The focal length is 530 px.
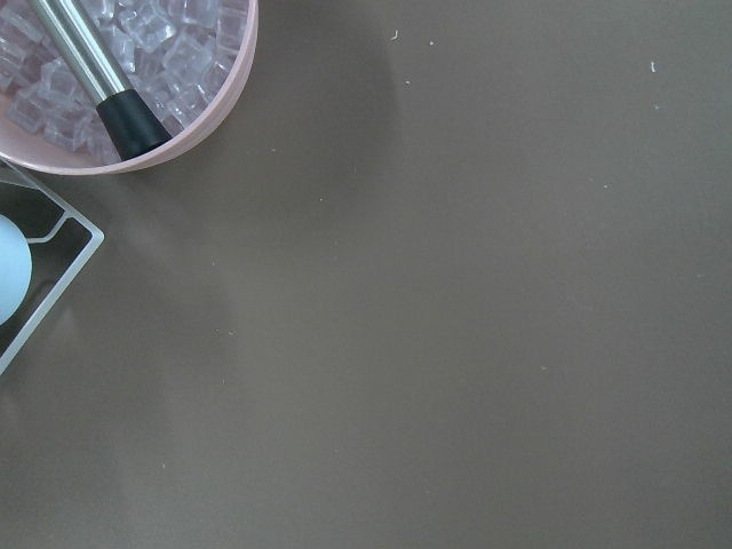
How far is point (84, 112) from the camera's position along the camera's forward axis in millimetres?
336

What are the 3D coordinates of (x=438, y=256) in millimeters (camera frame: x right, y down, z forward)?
(51, -15, 378)

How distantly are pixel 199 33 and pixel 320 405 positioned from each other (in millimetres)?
257

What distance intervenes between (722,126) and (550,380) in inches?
8.44

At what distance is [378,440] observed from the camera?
383 millimetres

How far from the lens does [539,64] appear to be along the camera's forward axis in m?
0.373

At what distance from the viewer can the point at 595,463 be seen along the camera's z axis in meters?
0.379

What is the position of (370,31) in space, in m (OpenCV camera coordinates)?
(0.002, -0.174, 0.376)

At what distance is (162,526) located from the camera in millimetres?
389

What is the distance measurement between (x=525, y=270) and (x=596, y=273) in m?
0.050

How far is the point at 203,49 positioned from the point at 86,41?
0.207ft

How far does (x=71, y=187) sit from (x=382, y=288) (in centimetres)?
23.8

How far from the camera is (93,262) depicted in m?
0.386

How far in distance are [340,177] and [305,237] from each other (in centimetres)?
4.9

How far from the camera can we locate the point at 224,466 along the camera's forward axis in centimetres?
38.7

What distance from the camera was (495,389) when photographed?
380 mm

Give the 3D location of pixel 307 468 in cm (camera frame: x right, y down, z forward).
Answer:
(-4.3, 13.8, 38.5)

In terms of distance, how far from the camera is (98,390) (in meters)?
0.388
